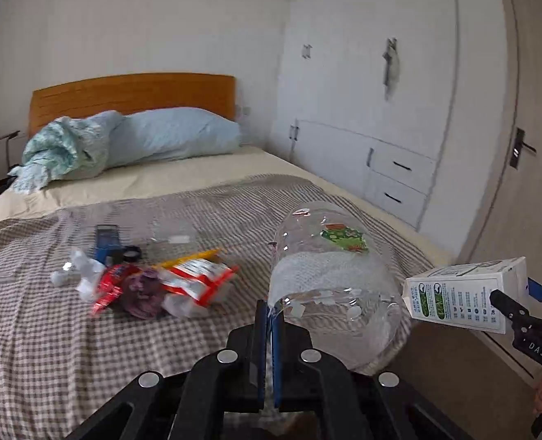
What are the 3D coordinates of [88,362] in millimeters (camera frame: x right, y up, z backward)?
(-262, -195, -245)

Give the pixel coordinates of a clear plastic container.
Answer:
[332,280]

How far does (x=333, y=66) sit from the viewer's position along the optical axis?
158.8 centimetres

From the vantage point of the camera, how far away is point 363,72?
4.526ft

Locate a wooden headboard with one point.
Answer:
[132, 92]

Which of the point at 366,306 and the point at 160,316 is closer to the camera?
the point at 366,306

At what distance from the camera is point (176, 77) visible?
1.70 meters

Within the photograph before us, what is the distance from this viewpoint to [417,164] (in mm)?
1212

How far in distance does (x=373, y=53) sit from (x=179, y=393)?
1798mm

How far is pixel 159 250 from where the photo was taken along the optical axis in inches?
22.22

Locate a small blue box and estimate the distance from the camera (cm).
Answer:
[107,240], 45.7 cm

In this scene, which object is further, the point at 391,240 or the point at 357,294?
the point at 391,240

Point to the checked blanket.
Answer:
(25, 338)

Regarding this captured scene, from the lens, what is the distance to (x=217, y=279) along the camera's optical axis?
13.70 inches

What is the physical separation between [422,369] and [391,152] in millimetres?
1175

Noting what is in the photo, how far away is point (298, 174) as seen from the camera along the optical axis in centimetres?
130.1

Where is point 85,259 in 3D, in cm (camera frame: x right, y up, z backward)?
(-35.1, -6.5, -37.8)

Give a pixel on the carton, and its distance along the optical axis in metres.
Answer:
(463, 297), 0.192 metres

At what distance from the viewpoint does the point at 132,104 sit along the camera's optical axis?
1.58 m

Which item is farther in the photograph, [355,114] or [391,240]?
[355,114]

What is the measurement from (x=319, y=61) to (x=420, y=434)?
2159mm

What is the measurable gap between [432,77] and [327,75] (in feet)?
2.83
